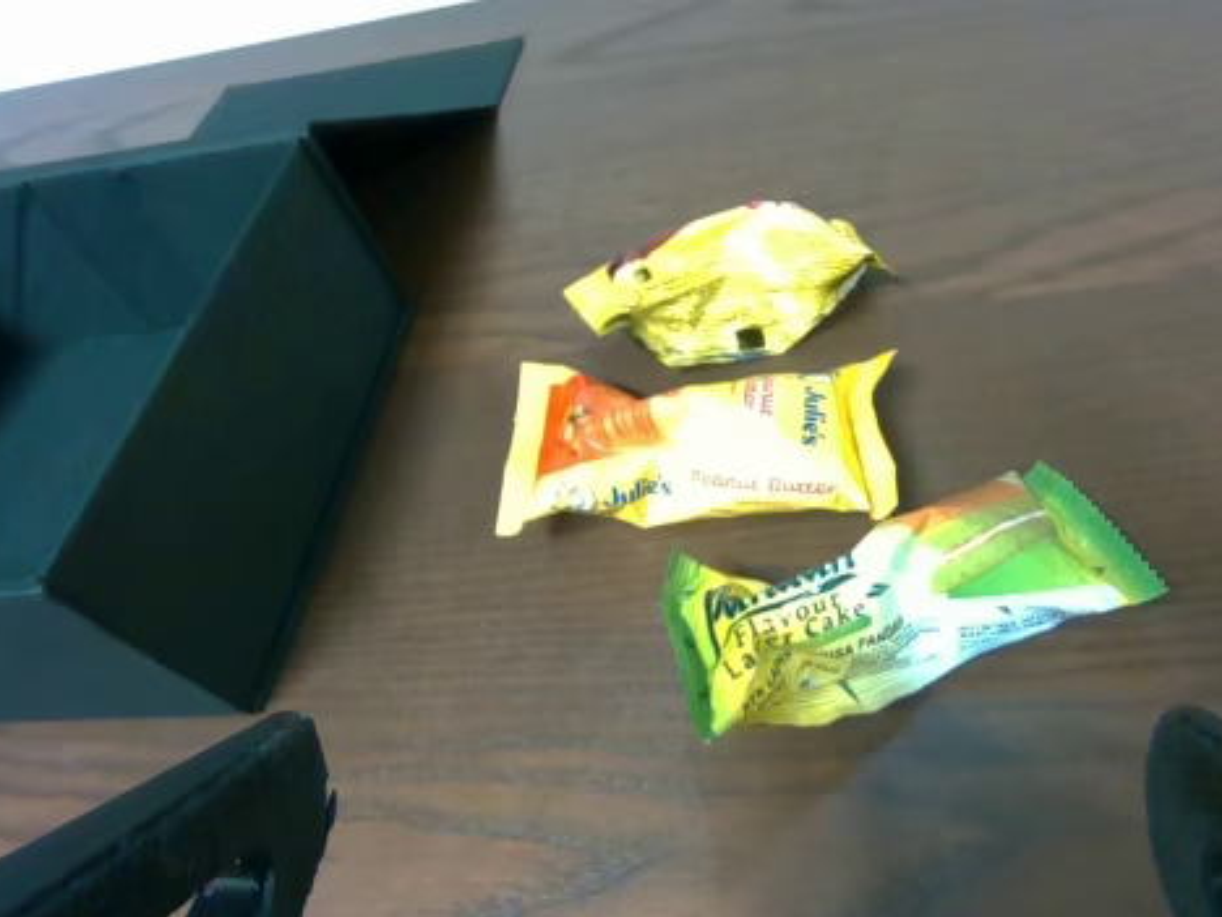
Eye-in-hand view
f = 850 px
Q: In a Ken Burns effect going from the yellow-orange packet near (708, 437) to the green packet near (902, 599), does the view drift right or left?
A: right
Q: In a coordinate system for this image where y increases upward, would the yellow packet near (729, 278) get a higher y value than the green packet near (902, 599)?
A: yes
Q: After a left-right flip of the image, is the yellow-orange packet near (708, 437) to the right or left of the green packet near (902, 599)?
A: right
